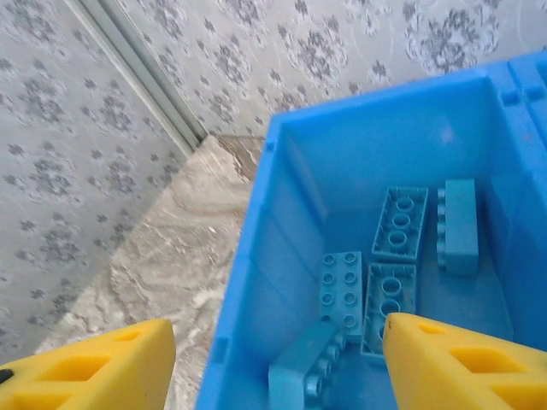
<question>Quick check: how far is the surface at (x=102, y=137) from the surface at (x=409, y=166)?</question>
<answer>Approx. 381 mm</answer>
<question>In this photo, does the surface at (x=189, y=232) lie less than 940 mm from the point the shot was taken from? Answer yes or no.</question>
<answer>Yes</answer>
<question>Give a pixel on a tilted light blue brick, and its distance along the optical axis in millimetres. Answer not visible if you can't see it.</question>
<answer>(x=309, y=369), 168 mm</answer>
